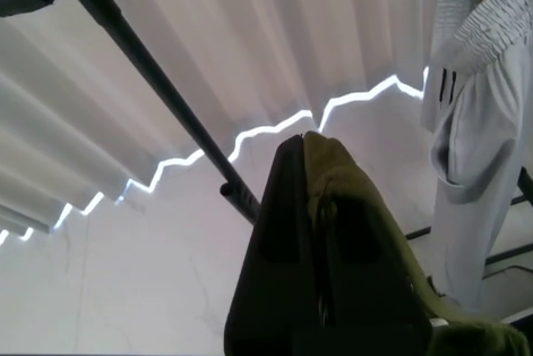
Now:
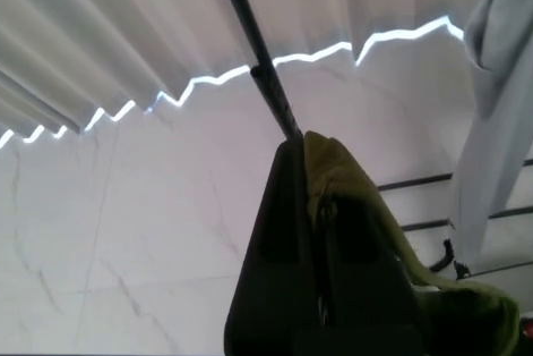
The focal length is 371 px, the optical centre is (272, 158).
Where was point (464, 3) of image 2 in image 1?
[408, 61]
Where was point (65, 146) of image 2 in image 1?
[33, 247]
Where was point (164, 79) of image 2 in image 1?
[131, 168]
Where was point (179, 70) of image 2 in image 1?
[146, 157]
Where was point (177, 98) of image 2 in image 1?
[147, 183]
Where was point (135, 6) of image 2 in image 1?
[95, 105]
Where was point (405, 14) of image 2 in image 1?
[357, 77]
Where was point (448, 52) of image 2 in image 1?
[401, 108]
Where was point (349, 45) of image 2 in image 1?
[309, 113]
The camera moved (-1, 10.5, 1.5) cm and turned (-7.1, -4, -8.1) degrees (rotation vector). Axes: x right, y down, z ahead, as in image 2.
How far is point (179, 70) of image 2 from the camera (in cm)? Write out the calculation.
In image 1: (146, 157)
Lens distortion: small
With the camera's turn undone = (146, 157) rotated by (7.1, 4, 8.1) degrees = (178, 96)
Parallax in y = 96 - 70 = 26 px
Pixels from centre = 96 - 158 = -62 px
Depth = (focal length * move down - pixels from centre * move ahead) / parallax = (371 * 10.5 - (-62) * 1.5) / 26 = (3895.5 - (-93)) / 26 = 3988.5 / 26 = 153.4 cm
